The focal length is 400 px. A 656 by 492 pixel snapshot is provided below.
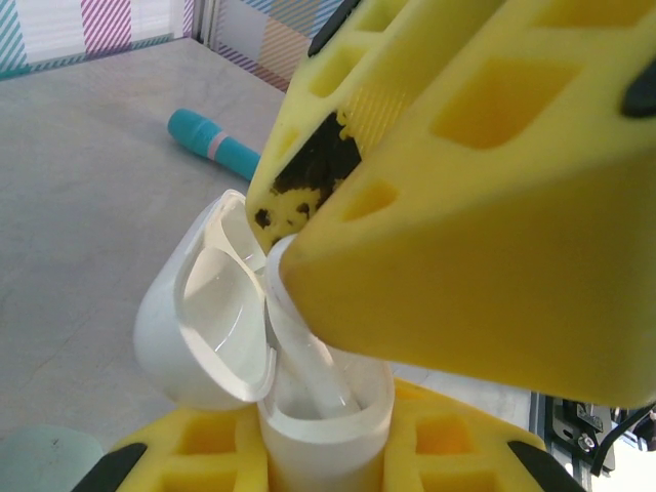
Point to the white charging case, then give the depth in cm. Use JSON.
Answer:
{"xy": [328, 462], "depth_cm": 5.5}

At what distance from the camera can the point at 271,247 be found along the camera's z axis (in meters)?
0.060

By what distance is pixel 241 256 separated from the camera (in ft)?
0.274

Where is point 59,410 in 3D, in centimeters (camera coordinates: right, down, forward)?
(-18.0, 11.2, 27.3)

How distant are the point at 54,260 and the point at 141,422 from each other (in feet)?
0.541

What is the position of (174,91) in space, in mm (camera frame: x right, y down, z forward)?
(-216, -228, 586)

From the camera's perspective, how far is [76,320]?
1.043 ft

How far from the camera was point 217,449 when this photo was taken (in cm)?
6.9

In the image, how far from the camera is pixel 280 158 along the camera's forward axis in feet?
0.197

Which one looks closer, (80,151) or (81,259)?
(81,259)

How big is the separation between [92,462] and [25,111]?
1.348ft

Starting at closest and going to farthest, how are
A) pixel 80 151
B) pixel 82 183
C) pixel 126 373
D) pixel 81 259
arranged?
pixel 126 373 < pixel 81 259 < pixel 82 183 < pixel 80 151

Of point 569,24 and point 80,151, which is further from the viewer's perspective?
point 80,151

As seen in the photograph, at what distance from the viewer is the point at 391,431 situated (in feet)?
0.209

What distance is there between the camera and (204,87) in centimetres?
62.4

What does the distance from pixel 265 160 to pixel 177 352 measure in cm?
3.1

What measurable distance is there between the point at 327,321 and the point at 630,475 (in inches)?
20.55

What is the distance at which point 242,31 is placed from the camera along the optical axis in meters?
0.758
